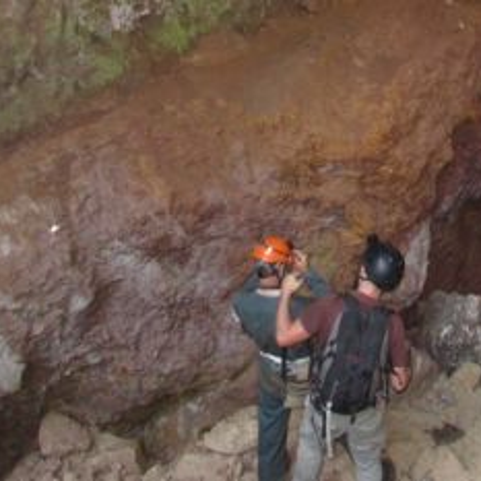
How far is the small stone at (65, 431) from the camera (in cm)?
511.3
